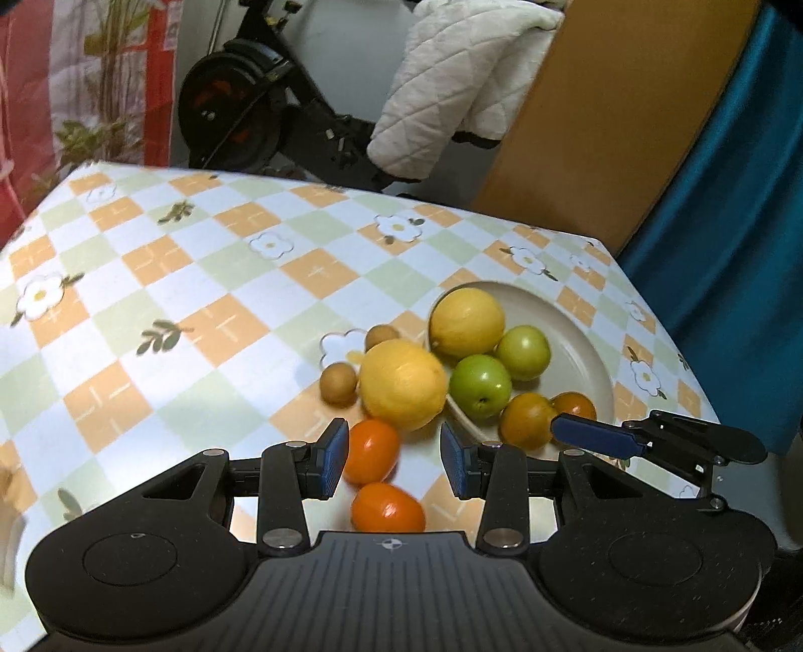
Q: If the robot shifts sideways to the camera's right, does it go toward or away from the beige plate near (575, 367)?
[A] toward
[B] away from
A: [A]
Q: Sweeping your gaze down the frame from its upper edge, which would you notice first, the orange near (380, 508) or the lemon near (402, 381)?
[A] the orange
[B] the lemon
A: [B]
